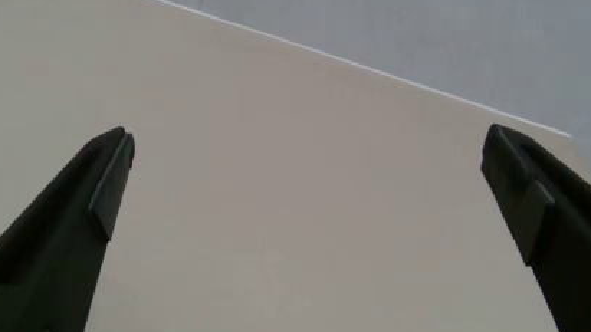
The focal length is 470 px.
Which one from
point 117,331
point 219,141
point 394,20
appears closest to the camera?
point 117,331

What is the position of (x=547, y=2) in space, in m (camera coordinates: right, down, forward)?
(0.335, -0.219, 0.631)

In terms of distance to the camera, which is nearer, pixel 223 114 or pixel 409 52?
pixel 223 114

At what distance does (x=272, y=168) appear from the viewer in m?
0.412

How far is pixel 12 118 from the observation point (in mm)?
379

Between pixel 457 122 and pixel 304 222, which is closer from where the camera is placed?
pixel 304 222

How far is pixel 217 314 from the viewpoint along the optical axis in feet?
1.024

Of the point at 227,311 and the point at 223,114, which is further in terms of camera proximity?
the point at 223,114

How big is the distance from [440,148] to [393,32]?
258 millimetres

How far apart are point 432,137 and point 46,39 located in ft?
1.343

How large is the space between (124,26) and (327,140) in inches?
10.19

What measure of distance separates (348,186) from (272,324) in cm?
15.1

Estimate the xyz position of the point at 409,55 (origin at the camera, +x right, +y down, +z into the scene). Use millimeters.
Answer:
(162, -160, 678)

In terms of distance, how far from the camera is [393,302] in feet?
1.151

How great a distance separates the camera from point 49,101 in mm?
402

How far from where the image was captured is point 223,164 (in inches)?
15.83

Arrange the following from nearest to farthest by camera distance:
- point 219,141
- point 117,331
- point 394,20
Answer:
point 117,331 < point 219,141 < point 394,20

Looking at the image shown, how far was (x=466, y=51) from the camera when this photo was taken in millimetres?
683

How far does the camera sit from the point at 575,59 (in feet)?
2.209

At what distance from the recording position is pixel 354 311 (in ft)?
1.109

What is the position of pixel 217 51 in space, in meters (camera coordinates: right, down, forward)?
(-0.087, -0.128, 0.515)

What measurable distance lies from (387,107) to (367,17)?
0.209 meters

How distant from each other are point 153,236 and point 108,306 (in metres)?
0.059
